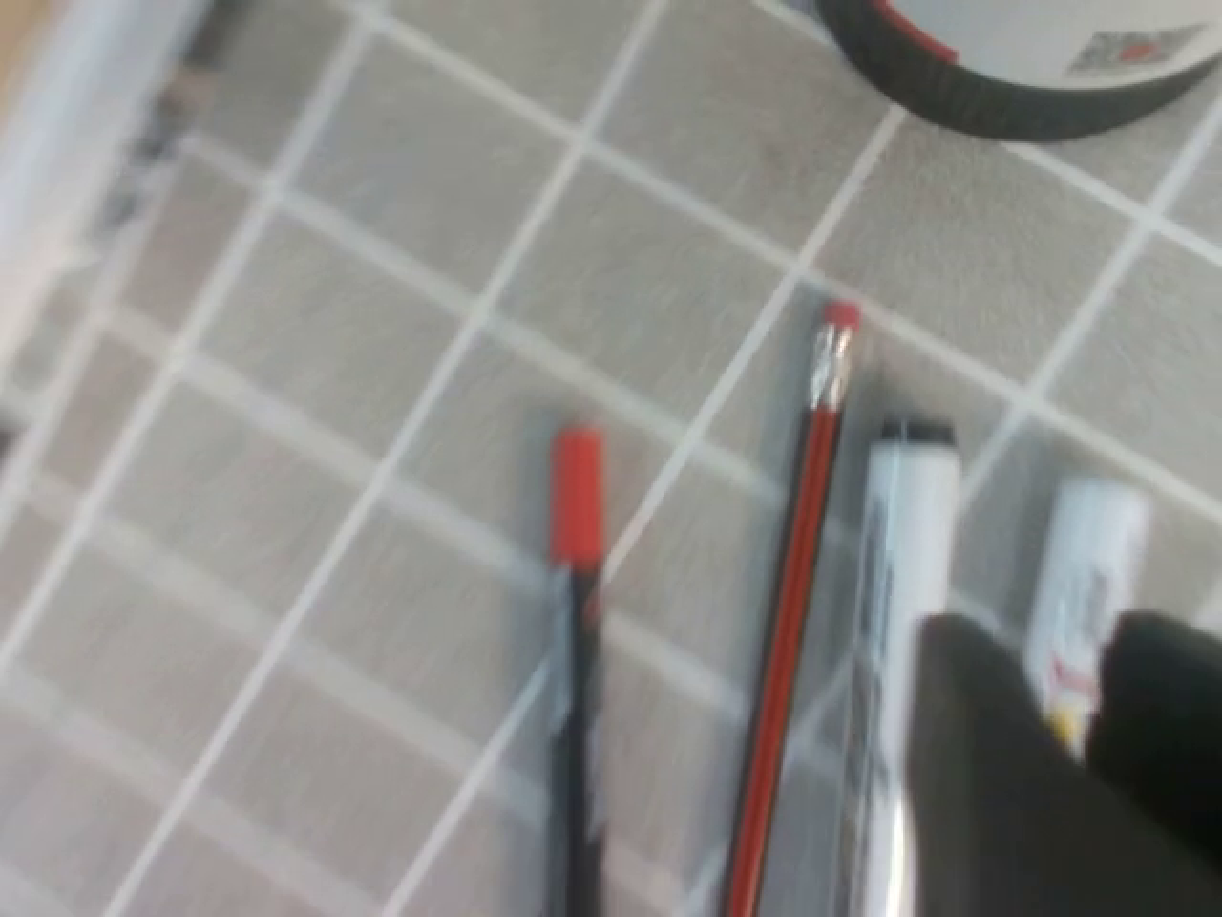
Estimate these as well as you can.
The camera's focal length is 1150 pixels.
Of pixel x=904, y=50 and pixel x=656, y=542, pixel x=656, y=542 is lower.
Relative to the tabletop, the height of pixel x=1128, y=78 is 3.0 cm.
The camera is 22.6 cm above the tabletop.
